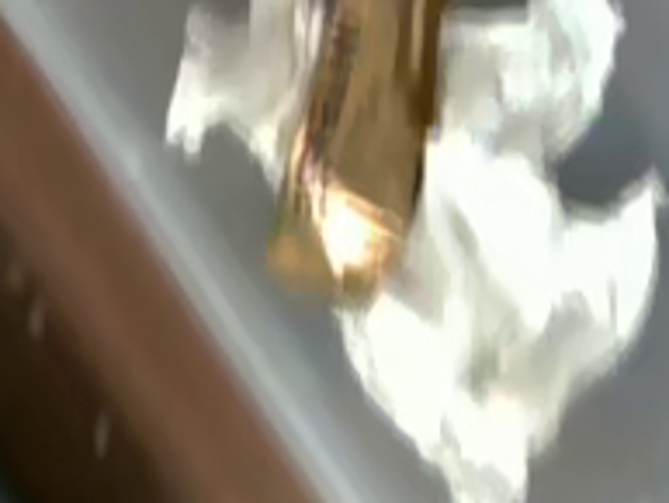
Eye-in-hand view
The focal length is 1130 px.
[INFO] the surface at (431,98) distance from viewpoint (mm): 308
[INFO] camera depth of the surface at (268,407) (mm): 337
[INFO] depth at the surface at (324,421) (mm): 336
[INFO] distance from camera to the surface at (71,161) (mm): 328
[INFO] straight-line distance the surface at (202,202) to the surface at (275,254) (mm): 32
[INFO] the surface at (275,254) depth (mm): 313
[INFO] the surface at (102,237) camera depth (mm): 330
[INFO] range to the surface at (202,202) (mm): 330
